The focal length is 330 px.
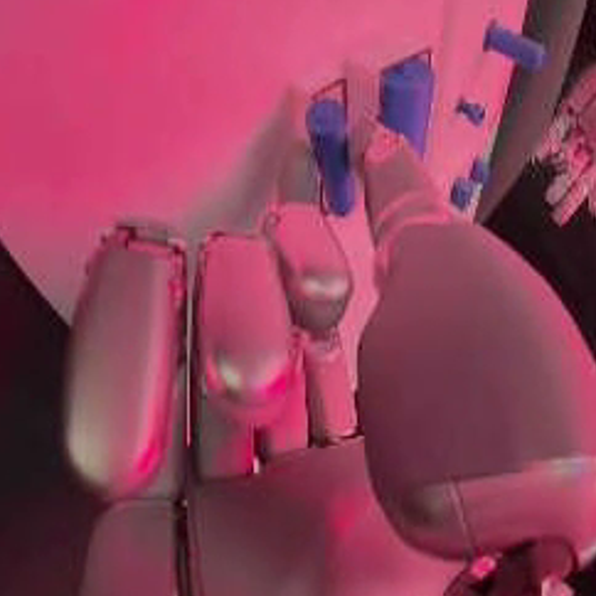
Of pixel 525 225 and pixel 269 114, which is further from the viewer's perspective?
pixel 525 225

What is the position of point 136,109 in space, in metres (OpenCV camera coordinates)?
(-0.054, -0.047, 0.096)

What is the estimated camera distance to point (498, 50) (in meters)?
0.183

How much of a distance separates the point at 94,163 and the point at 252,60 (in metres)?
0.063

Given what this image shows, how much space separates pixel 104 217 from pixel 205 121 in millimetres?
45

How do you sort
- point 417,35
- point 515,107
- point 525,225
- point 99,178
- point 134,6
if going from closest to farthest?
1. point 134,6
2. point 99,178
3. point 417,35
4. point 515,107
5. point 525,225

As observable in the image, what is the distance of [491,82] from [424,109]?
0.164 metres

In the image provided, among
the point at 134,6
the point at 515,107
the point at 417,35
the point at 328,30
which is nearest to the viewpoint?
the point at 134,6

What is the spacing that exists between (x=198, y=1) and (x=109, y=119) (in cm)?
4.1

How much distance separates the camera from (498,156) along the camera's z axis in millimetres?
372

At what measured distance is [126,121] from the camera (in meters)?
0.096

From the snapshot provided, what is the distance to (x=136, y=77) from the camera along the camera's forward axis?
0.296ft

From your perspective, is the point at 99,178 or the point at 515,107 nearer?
the point at 99,178

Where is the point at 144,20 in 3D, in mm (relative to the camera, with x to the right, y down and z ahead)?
(-50, -64, 82)

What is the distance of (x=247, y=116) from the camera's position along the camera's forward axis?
12.3cm

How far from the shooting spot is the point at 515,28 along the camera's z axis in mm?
219

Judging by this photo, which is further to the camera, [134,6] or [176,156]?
[176,156]

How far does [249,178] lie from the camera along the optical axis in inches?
5.48

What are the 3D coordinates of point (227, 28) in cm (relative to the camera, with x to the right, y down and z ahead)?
(-2.7, -7.3, 9.9)

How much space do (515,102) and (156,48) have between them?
409 millimetres

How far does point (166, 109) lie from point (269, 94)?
0.042 meters

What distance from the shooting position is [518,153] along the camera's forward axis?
44.8cm

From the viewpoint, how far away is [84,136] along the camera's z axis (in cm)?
8.9
